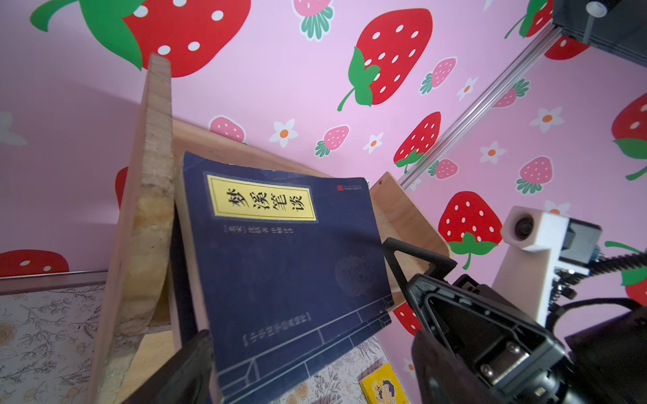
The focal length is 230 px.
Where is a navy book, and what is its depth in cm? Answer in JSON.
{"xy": [286, 258], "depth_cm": 16.5}
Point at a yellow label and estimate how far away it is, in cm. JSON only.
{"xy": [246, 199], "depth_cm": 16.6}
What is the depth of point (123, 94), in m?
0.306
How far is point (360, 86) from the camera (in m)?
0.471
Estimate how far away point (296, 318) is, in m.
0.149
